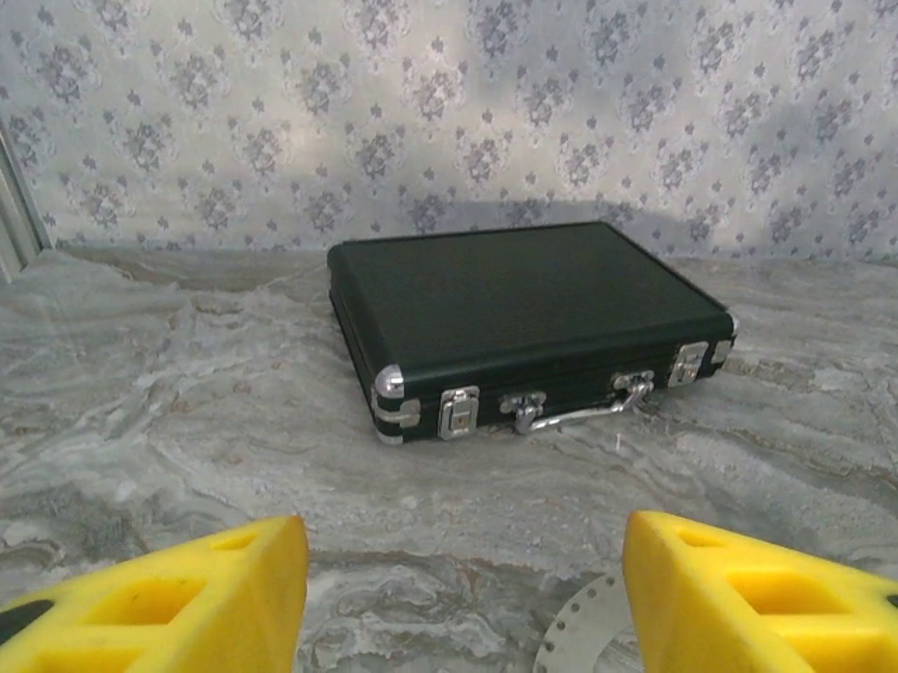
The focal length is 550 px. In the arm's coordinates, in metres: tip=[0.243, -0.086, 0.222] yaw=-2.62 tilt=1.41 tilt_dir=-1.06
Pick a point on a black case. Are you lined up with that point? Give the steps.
Black case: pixel (521, 316)
Where the gripper would land if lowered vertically: below the image
Offset right in the image ≈ 0.056 m
Offset up in the image ≈ 0.293 m
Image right, in the arm's axes = (cos(yaw), sin(yaw)) = (cos(-2.62), sin(-2.62)) = (-0.867, -0.498)
Image up, in the arm's axes = (-sin(yaw), cos(yaw)) = (0.498, -0.867)
Move = offset right × image right + offset up × image up = 0.056 × (-0.867, -0.498) + 0.293 × (0.498, -0.867) = (0.097, -0.282) m
Goal = tip + move = (0.243, -0.086) + (0.097, -0.282) = (0.340, -0.368) m
Distance to move = √(0.097² + (-0.282)²) = 0.298 m
Lined up (within 0.02 m)? 0.298 ≥ 0.02, so no
